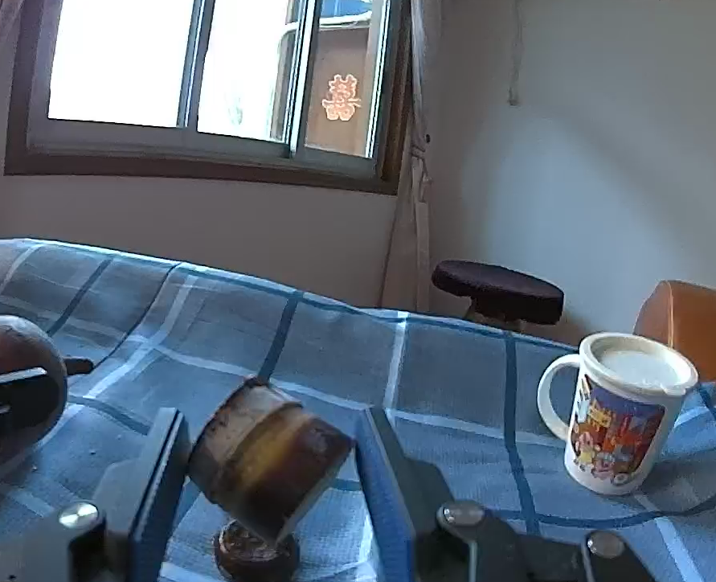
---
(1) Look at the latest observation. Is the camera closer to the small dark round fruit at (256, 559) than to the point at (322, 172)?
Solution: Yes.
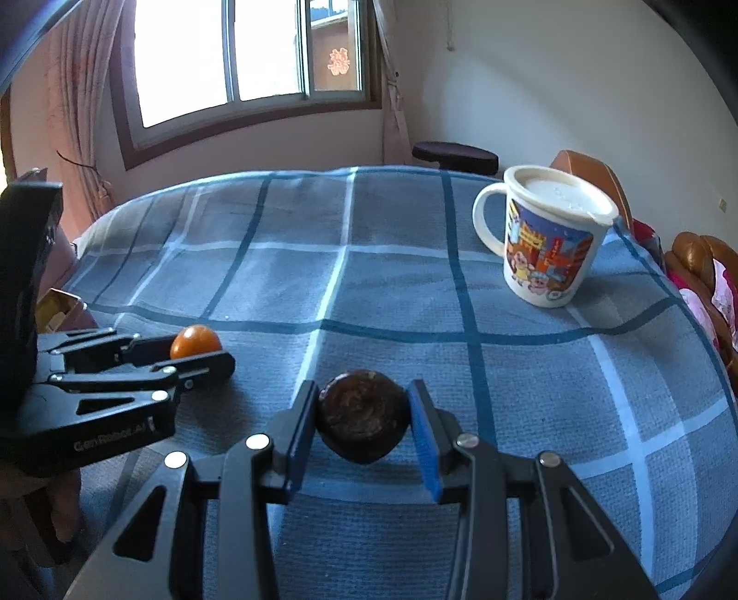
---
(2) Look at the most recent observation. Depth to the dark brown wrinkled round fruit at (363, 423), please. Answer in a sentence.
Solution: That's 0.3 ft.
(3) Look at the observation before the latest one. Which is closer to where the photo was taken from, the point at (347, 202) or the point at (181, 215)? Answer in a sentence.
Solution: It's the point at (181, 215).
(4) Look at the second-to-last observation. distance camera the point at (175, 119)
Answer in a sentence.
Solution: The depth is 5.0 ft.
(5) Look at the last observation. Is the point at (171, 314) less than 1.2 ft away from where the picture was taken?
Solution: Yes.
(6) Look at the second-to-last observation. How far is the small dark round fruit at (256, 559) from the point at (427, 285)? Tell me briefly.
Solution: About 8.1 ft.
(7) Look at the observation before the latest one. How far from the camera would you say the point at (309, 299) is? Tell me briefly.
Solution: Around 1.5 ft.
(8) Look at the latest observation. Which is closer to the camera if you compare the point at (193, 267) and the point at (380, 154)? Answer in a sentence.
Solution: The closer one is the point at (193, 267).
